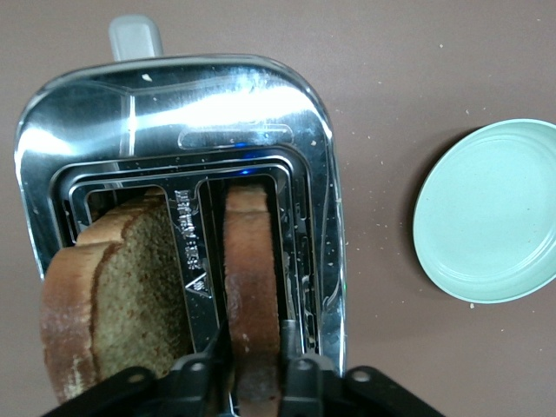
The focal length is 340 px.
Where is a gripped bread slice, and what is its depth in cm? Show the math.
Position in the image: (248, 234)
Edge pixels: (228, 303), (276, 300)
Size in the image = sqrt((276 - 228)^2 + (303 - 300)^2) = 48 px
Actual size ≈ 1.9 cm
Depth = focal length * actual size / size in the image = 340 * 1.9 / 48 = 13.5 cm
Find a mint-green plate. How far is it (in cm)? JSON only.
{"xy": [485, 219], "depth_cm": 36.7}
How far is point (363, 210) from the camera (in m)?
0.359
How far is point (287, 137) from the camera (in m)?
0.154
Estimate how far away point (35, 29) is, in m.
0.291
